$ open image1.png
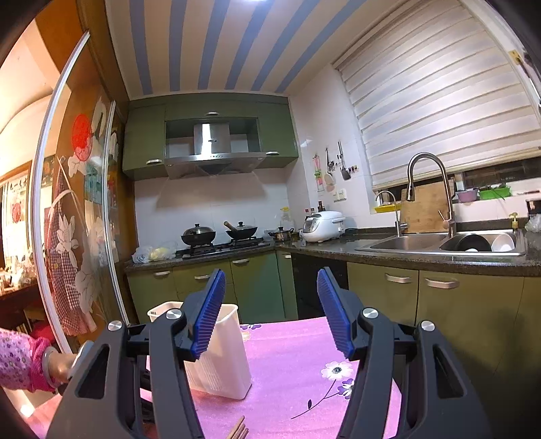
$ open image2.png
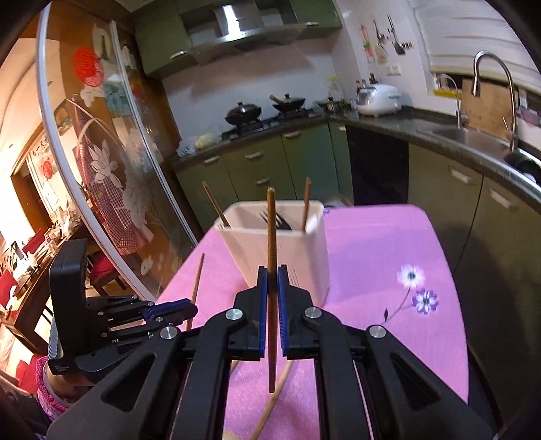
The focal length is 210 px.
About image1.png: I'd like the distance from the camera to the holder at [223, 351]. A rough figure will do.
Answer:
The range from the camera to the holder at [223, 351] is 23 cm.
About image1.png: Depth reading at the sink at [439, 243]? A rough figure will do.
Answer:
Measured from the camera, the sink at [439, 243] is 65 cm away.
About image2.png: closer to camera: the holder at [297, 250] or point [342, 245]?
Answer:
Of point [342, 245] and the holder at [297, 250], the one nearer the lens is the holder at [297, 250].
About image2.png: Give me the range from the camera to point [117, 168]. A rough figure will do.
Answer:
The distance between the lens and point [117, 168] is 80 cm.
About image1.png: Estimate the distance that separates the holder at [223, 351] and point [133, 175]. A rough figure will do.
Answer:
Measured in 3D, the distance from the holder at [223, 351] to point [133, 175] is 202 cm.
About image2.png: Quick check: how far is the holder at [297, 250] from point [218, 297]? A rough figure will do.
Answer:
The holder at [297, 250] and point [218, 297] are 23 cm apart.
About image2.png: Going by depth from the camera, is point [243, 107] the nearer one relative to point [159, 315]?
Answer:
No.
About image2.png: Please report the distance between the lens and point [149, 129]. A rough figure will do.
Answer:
Relative to the camera, point [149, 129] sits at a depth of 129 cm.
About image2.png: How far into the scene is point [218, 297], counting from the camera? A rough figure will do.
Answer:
The z-distance from the camera to point [218, 297] is 38 cm.
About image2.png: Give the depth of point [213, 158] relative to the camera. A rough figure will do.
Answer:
The depth at point [213, 158] is 148 cm.
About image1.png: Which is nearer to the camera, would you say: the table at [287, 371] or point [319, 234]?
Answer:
Between the table at [287, 371] and point [319, 234], the one more in the foreground is the table at [287, 371].
